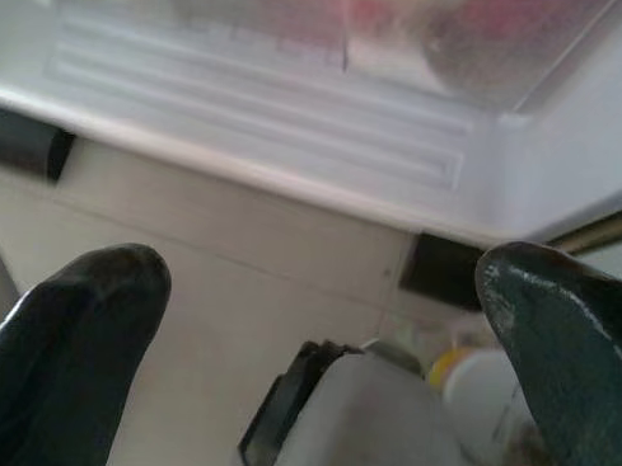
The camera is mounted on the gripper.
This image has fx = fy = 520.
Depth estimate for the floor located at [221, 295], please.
561 millimeters.
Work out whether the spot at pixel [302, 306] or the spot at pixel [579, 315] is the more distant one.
The spot at pixel [302, 306].
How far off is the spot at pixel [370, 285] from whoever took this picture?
550 millimeters.
